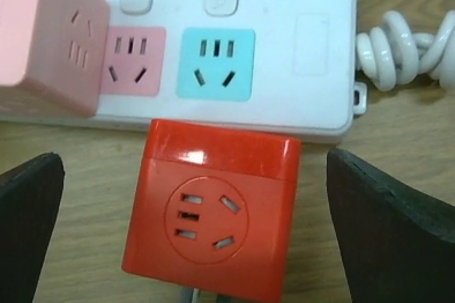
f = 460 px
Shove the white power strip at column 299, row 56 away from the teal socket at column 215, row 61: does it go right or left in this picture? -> Right.
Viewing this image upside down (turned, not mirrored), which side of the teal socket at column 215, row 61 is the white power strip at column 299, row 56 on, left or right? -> Left.
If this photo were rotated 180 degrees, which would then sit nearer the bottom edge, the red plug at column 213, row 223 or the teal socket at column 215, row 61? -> The teal socket.
